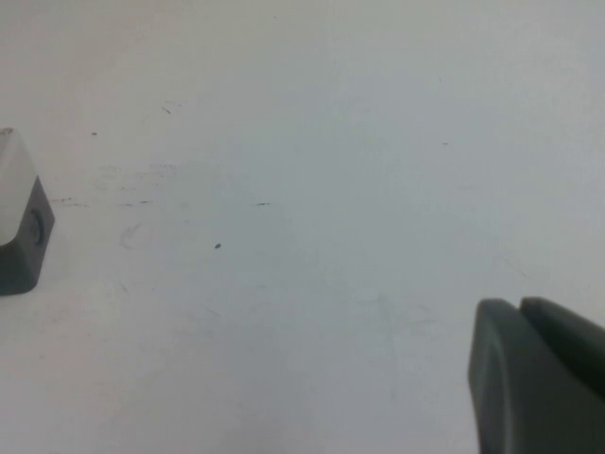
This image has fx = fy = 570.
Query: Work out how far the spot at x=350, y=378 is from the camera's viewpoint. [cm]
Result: Roughly 26.5 centimeters from the viewpoint.
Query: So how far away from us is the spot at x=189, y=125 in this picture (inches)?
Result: About 17.9 inches.
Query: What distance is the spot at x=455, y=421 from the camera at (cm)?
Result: Estimated at 24.5 centimeters.
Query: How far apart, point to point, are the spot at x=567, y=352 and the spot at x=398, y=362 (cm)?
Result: It comes to 19.8 centimeters.
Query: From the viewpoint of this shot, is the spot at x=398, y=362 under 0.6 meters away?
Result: Yes
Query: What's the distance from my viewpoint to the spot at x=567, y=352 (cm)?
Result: Around 7.8 centimeters.
